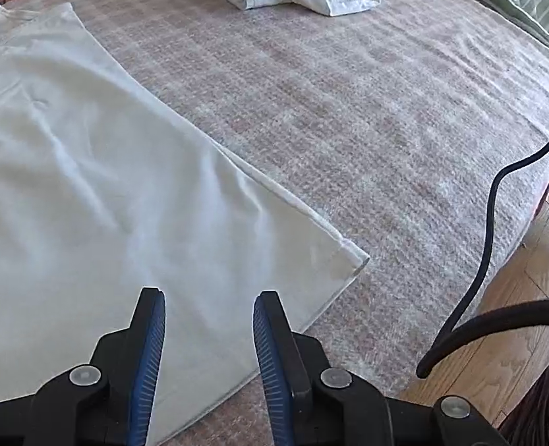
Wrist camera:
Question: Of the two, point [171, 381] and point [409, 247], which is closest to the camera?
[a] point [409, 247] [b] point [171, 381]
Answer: b

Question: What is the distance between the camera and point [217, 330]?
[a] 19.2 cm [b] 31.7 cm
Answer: a

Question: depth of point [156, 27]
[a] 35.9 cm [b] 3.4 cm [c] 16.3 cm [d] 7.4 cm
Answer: a

